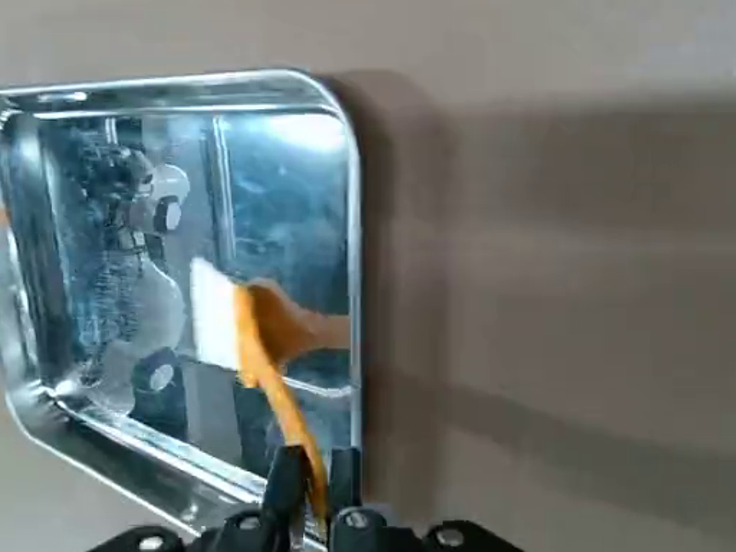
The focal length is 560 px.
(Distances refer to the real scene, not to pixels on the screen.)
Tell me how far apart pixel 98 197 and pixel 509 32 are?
21.2cm

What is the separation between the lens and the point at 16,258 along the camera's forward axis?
0.32 metres

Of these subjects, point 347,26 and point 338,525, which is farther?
point 347,26

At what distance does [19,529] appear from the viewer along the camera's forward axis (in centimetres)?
44.4

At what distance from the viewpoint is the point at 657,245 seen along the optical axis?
0.15 meters

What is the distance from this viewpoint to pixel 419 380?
0.20 m

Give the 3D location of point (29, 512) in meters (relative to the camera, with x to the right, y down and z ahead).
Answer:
(-0.265, 0.185, 0.424)

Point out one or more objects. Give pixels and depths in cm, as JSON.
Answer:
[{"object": "orange-handled brush", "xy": [279, 393], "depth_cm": 18.0}, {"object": "metal tray", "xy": [196, 472], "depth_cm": 28.6}]

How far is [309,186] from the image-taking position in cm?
20.0

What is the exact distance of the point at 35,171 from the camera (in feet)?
0.97

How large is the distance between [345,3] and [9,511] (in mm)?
484

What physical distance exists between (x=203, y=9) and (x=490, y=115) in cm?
12.2

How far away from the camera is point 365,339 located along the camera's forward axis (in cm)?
20.6

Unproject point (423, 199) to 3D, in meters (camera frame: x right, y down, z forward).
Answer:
(0.018, -0.025, 0.179)

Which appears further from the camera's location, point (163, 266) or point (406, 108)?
point (163, 266)

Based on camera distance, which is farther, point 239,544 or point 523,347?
point 523,347

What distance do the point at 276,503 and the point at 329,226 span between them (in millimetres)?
105

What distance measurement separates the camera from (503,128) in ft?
0.53
